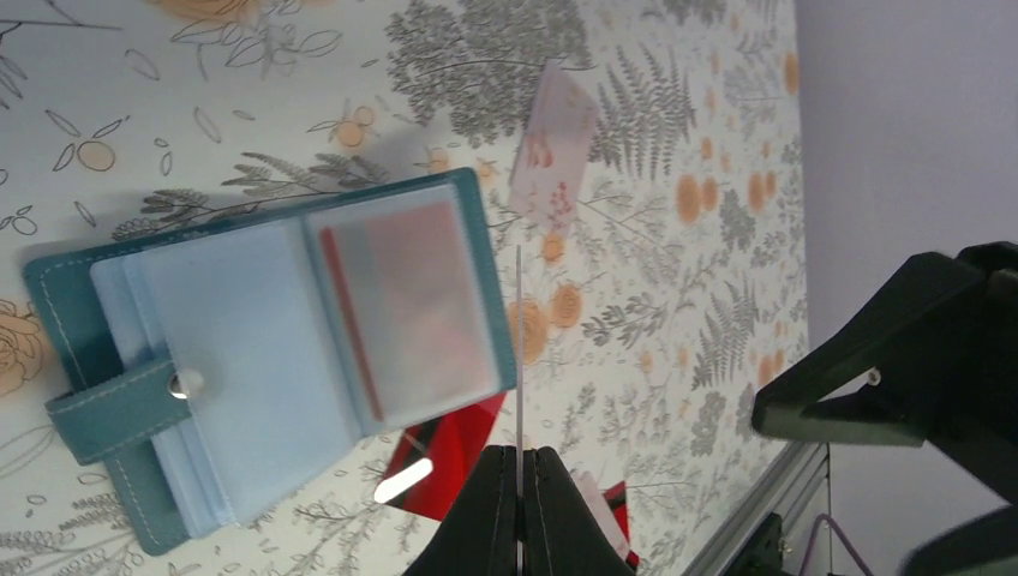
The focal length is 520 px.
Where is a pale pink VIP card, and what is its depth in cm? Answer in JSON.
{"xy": [549, 167], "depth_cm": 30.5}
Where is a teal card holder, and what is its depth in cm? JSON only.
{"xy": [316, 305], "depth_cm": 19.7}
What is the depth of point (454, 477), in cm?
26.7
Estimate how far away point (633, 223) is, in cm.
37.5
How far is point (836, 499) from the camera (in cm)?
74.7
